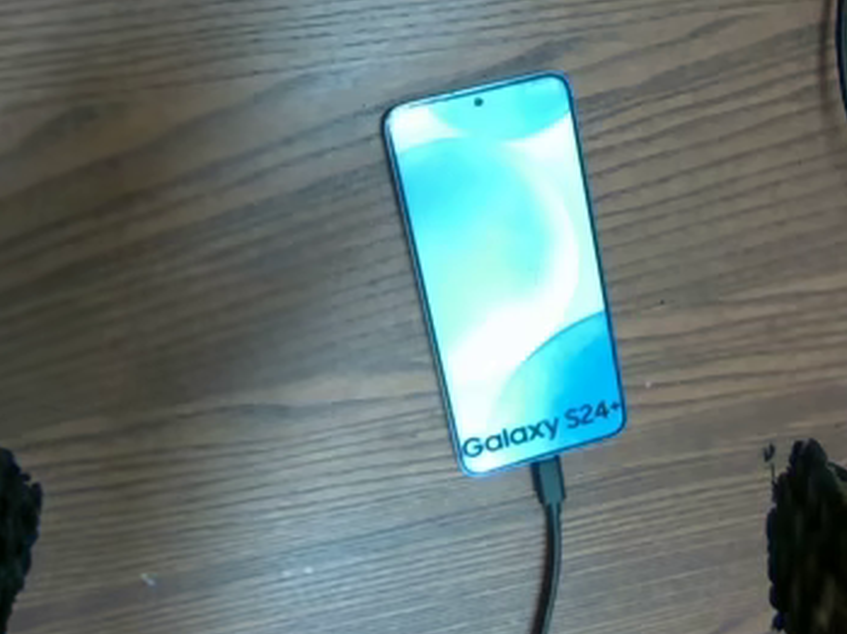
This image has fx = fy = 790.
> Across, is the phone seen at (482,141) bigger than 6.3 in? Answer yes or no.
No.
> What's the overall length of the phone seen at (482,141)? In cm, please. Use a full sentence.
The overall length of the phone seen at (482,141) works out to 15.6 cm.
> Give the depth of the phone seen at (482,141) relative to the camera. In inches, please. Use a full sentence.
The camera sees the phone seen at (482,141) at a depth of 12.0 in.
